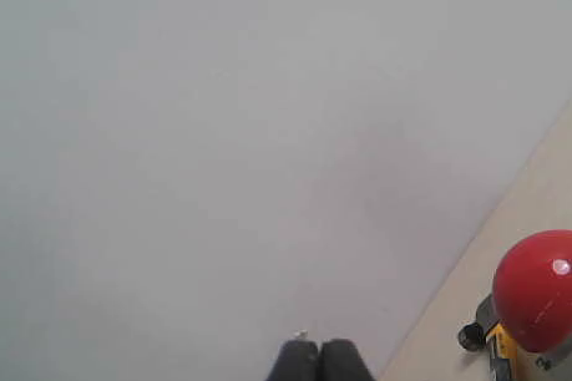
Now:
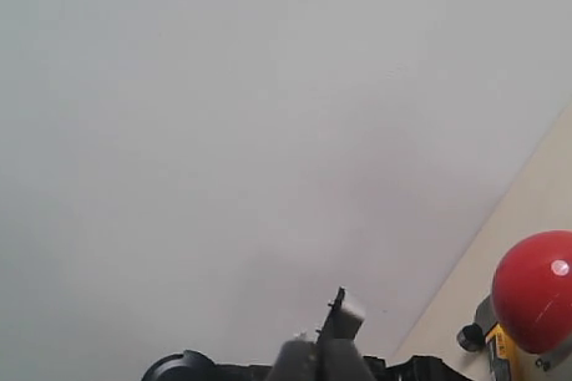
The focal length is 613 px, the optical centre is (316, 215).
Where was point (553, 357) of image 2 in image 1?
[554, 357]
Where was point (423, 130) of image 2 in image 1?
[423, 129]
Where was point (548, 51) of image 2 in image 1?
[549, 50]
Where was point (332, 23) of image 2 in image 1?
[332, 22]
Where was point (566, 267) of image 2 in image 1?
[567, 266]
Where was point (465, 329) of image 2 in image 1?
[466, 328]
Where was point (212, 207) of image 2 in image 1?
[212, 206]
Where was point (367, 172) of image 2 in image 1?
[367, 171]
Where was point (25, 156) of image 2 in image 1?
[25, 155]
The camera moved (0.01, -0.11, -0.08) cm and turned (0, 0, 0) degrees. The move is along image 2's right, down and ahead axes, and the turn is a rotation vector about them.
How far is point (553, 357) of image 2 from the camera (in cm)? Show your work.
Match in image 1: (554, 357)
Lens distortion: small
Corrected for the turn = (554, 357) rotated by (0, 0, 0) degrees = (554, 357)
Disparity in x = 554 - 553 = 1 px, too small to triangulate
Estimated depth ~ 42.8 cm
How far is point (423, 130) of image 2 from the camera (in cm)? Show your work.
Match in image 1: (423, 129)
Lens distortion: small
Corrected for the turn = (423, 129) rotated by (0, 0, 0) degrees = (423, 129)
Disparity in y = 129 - 130 = -1 px, too small to triangulate
Estimated depth ~ 64.2 cm
